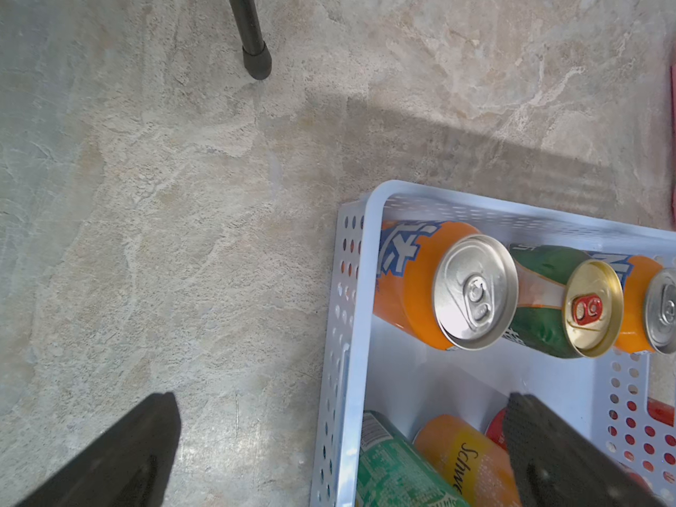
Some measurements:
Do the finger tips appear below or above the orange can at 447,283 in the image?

Below

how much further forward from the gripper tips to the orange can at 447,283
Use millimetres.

75 millimetres

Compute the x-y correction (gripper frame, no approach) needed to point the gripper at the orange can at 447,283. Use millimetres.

Right by 51 millimetres / down by 21 millimetres

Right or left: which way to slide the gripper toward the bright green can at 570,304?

Right

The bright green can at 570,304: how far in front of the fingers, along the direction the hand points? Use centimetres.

9.4 centimetres

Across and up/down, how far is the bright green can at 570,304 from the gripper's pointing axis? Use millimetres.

Right by 130 millimetres / down by 51 millimetres

